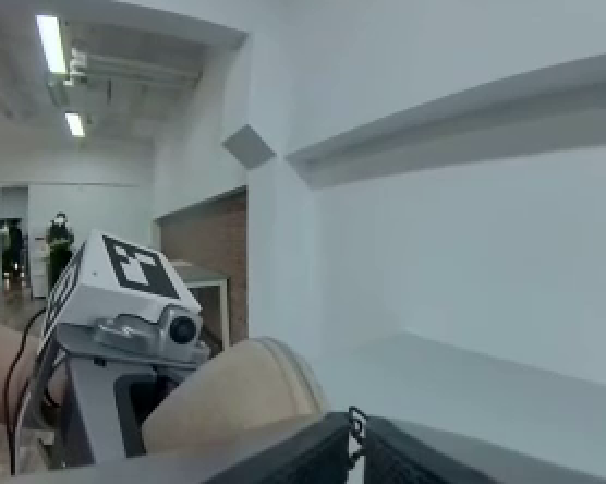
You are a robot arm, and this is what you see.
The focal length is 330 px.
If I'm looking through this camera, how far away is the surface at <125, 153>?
5.31 meters
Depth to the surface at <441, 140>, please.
1.04 meters
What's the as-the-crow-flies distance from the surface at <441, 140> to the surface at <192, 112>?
3.29 meters
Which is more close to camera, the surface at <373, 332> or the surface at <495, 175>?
the surface at <495, 175>
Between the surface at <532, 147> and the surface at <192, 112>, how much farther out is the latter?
2.84 meters
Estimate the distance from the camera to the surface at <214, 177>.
2.82 meters
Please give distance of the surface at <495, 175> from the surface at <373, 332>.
0.79 meters
